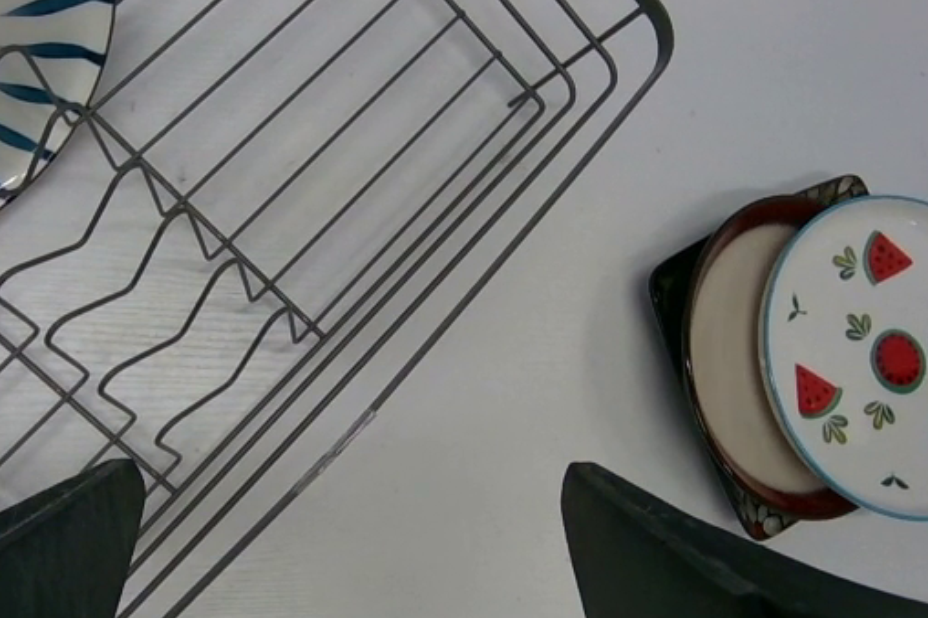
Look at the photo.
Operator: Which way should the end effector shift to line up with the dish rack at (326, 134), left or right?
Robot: Left.
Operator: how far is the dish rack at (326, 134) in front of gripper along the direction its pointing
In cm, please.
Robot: About 28.0 cm.
